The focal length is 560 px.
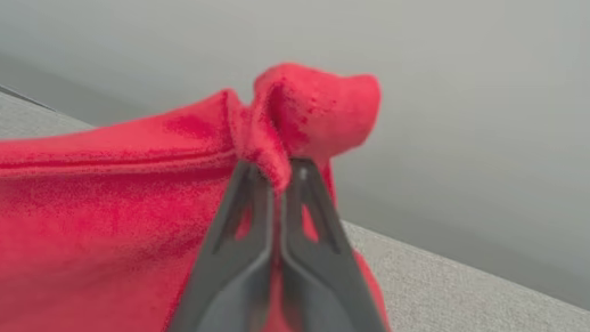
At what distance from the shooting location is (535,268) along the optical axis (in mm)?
579

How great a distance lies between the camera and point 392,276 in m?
0.410

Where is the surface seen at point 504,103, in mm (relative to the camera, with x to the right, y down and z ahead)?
(162, -49, 445)

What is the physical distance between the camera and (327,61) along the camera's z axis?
18.44 inches

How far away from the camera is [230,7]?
1.512 ft

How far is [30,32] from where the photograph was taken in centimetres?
56.9

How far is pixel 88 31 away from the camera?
0.539m

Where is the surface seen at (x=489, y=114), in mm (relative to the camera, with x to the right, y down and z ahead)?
(155, -42, 458)

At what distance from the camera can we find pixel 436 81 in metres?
0.450

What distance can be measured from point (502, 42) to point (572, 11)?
0.160 feet

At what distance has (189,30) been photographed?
0.493 metres

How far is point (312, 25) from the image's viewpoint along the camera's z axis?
44.7cm

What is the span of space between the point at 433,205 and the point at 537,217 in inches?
3.56

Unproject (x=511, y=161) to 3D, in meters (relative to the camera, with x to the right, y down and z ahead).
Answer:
(0.182, -0.005, 0.486)
